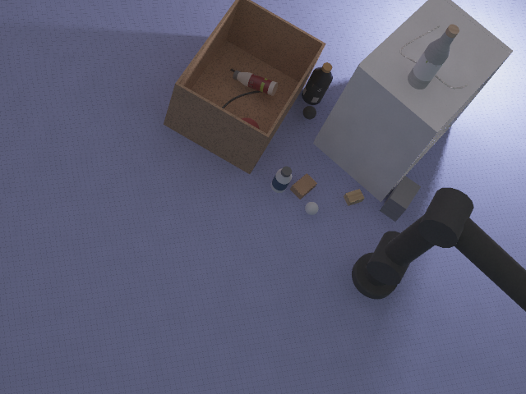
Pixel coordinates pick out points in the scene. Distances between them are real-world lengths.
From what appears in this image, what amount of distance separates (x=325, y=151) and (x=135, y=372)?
2.990 feet

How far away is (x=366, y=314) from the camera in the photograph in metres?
2.57

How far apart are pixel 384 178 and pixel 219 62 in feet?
2.11

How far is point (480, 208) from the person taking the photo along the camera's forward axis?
2838 mm

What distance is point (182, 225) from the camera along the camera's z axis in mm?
2554

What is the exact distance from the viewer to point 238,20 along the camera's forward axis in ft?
9.15

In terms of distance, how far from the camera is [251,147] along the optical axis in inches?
101.19

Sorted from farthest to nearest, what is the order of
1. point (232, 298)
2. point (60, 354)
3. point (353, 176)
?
point (353, 176)
point (232, 298)
point (60, 354)

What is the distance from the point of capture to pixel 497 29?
10.542 ft

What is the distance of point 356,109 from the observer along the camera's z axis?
255.4 centimetres

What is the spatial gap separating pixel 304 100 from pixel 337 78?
15.7cm

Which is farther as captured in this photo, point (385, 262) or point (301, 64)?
point (301, 64)

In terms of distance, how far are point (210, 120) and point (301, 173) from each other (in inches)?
13.73

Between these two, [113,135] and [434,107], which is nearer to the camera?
[434,107]

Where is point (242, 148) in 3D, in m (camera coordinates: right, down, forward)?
(-0.061, -0.139, 2.599)

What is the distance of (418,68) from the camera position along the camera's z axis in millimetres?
2391

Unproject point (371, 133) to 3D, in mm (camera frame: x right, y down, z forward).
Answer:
(310, -183, 2578)
